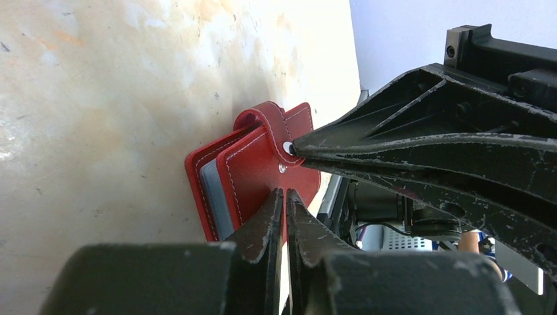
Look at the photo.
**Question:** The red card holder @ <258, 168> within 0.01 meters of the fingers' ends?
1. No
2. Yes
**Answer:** 1

